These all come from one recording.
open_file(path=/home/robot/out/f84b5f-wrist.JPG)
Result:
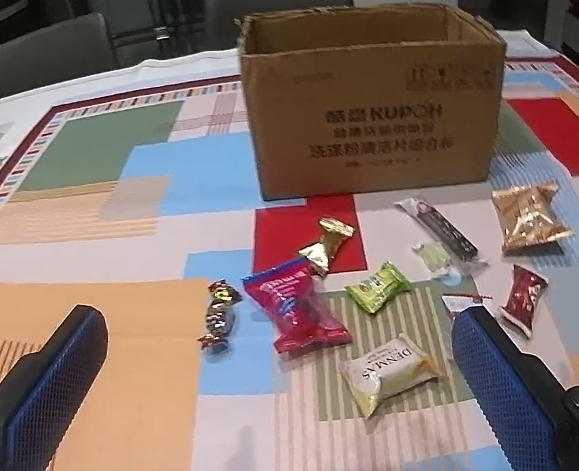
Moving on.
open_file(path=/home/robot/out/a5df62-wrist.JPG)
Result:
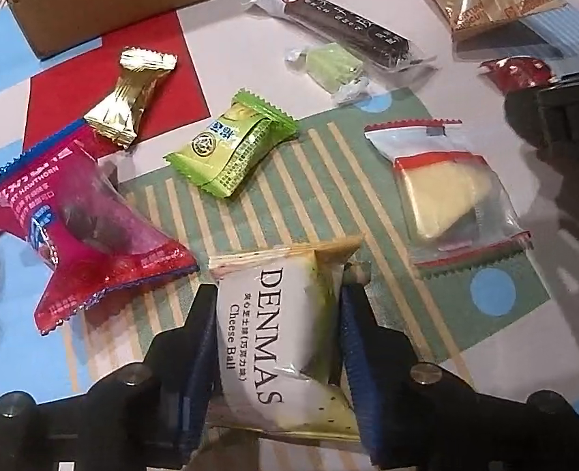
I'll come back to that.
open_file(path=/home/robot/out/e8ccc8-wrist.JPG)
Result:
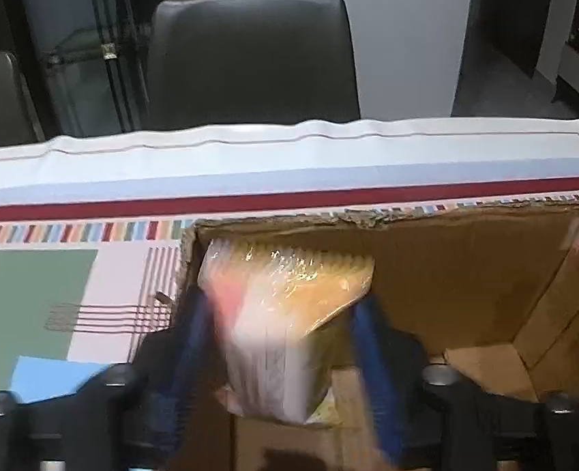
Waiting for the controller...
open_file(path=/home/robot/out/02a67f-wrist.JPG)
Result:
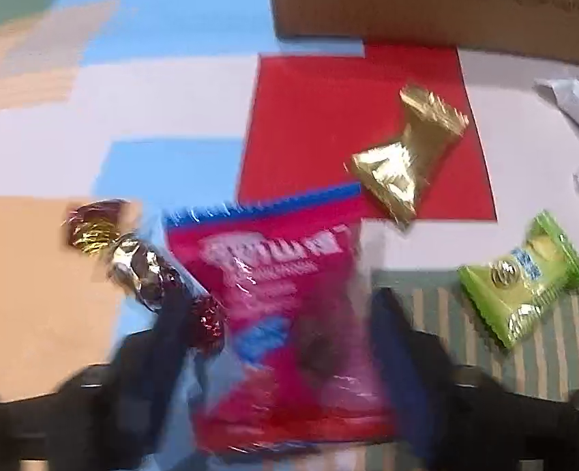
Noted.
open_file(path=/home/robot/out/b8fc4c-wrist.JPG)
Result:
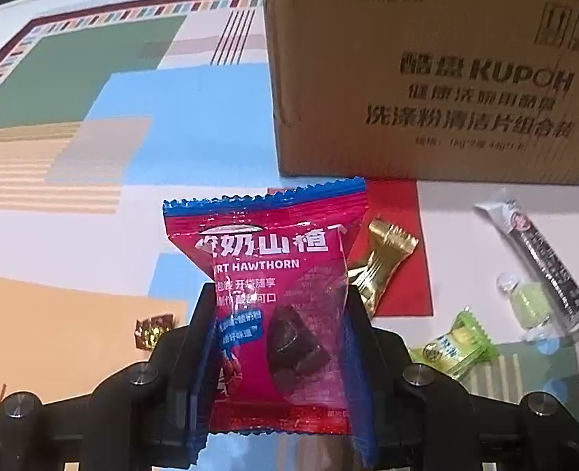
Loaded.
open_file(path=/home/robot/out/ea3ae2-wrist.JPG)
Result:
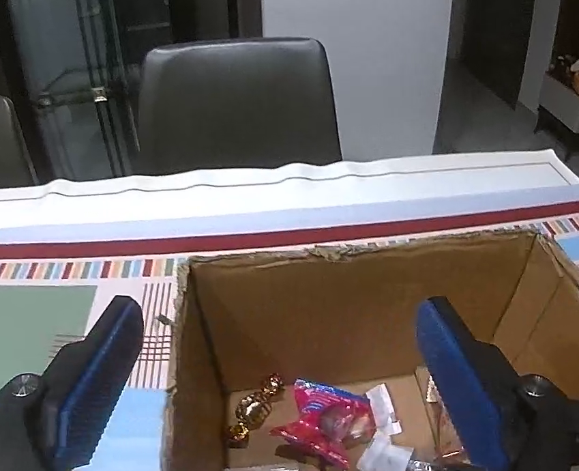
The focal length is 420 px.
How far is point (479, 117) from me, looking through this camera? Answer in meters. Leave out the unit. 2.36
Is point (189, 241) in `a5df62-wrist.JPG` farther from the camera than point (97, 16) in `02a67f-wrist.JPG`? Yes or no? No
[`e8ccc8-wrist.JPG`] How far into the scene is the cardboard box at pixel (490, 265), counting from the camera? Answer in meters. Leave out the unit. 0.23
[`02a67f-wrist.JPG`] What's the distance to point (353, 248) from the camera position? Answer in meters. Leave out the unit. 0.11
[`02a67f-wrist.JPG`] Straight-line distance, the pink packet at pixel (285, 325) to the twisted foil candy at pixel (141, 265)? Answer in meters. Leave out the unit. 0.06
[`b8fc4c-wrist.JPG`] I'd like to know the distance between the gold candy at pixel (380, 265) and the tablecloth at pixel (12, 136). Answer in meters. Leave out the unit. 0.34
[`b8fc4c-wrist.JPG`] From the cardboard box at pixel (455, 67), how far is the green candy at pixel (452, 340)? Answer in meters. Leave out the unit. 0.14
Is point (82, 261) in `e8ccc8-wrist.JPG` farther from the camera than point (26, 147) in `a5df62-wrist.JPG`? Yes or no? Yes
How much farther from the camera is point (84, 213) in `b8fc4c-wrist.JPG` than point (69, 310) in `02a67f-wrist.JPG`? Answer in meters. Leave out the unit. 0.13
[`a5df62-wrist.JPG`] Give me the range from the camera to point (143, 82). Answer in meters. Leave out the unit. 0.18
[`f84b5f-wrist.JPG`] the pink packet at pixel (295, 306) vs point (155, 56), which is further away point (155, 56)
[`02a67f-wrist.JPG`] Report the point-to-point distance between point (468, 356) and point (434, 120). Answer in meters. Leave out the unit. 0.09
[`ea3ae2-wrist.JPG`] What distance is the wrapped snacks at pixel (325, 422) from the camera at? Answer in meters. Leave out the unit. 0.26
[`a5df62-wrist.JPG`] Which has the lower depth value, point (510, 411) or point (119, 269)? point (510, 411)
